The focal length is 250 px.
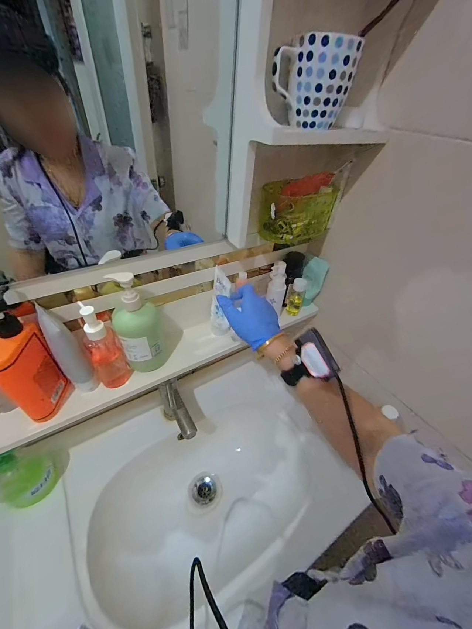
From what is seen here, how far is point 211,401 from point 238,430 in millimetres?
105

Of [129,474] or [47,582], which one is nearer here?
[47,582]

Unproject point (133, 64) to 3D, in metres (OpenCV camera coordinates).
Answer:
(-0.393, -0.962, 0.960)

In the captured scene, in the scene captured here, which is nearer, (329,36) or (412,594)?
(412,594)

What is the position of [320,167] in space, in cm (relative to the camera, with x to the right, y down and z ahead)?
(14.9, -25.9, 43.9)

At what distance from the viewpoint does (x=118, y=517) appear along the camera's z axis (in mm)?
513

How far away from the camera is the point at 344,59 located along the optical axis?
29.8 centimetres

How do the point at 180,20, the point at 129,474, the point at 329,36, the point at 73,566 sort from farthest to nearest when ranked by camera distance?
the point at 180,20 > the point at 129,474 > the point at 73,566 > the point at 329,36

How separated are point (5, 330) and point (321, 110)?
1.661 feet

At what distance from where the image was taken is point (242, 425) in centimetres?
68.0

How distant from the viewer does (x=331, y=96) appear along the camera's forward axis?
321 millimetres

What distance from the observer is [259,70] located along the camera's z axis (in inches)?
11.50

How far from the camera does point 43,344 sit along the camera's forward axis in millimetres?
366

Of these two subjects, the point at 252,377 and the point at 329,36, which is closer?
the point at 329,36

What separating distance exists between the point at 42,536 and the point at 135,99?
4.672ft

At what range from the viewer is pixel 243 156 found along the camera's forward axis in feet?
1.171

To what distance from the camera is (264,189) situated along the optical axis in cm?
42.7

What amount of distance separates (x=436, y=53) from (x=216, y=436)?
836 mm

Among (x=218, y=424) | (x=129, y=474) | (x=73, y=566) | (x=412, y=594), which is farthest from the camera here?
(x=218, y=424)

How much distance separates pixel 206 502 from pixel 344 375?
0.469 m

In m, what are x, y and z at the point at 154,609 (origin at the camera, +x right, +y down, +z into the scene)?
(-0.151, 0.550, 0.465)

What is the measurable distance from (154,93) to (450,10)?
3.540 feet

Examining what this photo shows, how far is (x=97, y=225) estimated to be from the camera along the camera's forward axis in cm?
74.0
